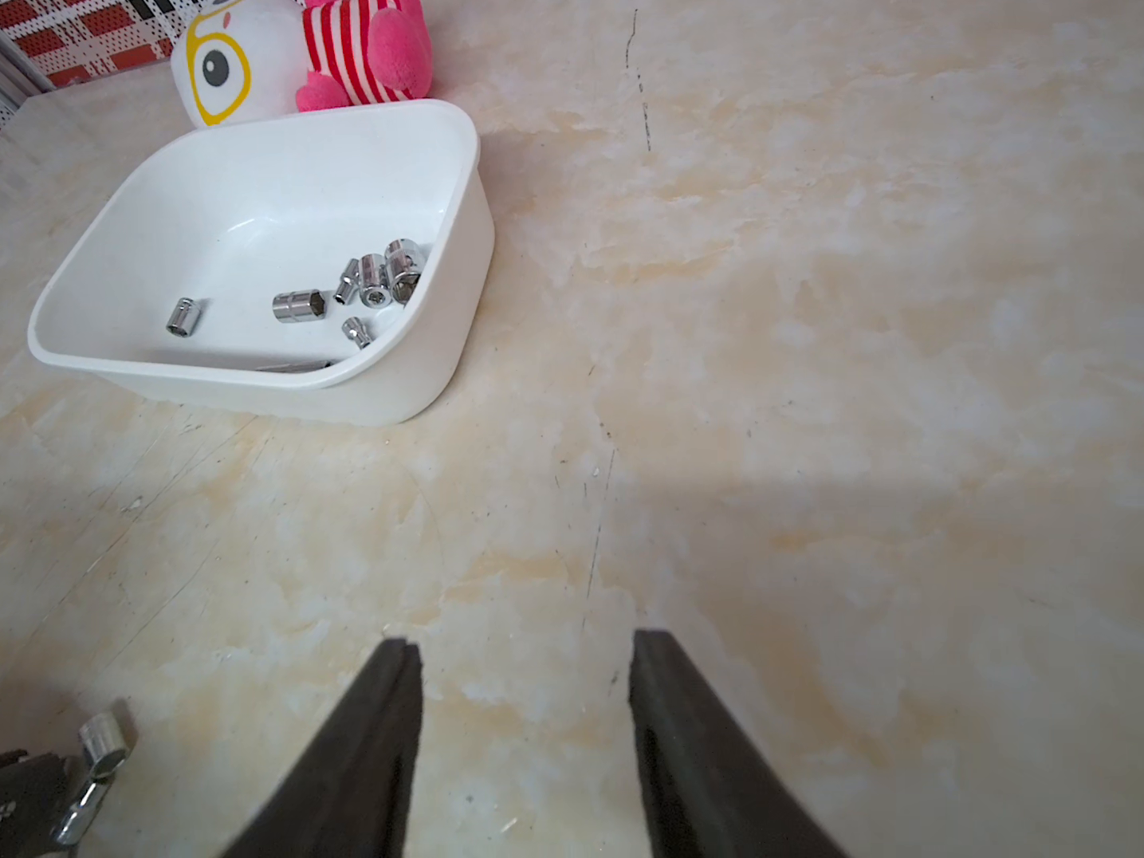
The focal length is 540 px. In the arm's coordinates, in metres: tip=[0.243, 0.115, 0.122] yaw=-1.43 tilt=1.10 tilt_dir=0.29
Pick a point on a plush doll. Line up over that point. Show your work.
Plush doll: pixel (266, 55)
Spot straight below the gripper: (610, 727)
Offset right in the picture: about -0.190 m
Offset up in the picture: about 0.363 m
Picture right, in the arm's axes = (cos(yaw), sin(yaw)) = (cos(-1.43), sin(-1.43)) = (0.140, -0.990)
Picture up, in the arm's axes = (-sin(yaw), cos(yaw)) = (0.990, 0.140)
Move = offset right * picture right + offset up * picture up = -0.190 * (0.140, -0.990) + 0.363 * (0.990, 0.140) = (0.333, 0.239) m
Goal = tip + move = (0.243, 0.115) + (0.333, 0.239) = (0.576, 0.354) m
Distance to move = sqrt(0.333^2 + 0.239^2) = 0.410 m
Lined up before the move (within 0.02 m)? 0.410 >= 0.02, so no
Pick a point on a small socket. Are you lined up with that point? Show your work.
Small socket: pixel (303, 305)
Spot straight below the gripper: (610, 727)
Offset right in the picture: about -0.160 m
Offset up in the picture: about 0.198 m
Picture right, in the arm's axes = (cos(yaw), sin(yaw)) = (cos(-1.43), sin(-1.43)) = (0.140, -0.990)
Picture up, in the arm's axes = (-sin(yaw), cos(yaw)) = (0.990, 0.140)
Move = offset right * picture right + offset up * picture up = -0.160 * (0.140, -0.990) + 0.198 * (0.990, 0.140) = (0.174, 0.186) m
Goal = tip + move = (0.243, 0.115) + (0.174, 0.186) = (0.417, 0.301) m
Distance to move = sqrt(0.174^2 + 0.186^2) = 0.255 m
Lined up (within 0.02 m)? 0.255 >= 0.02, so no
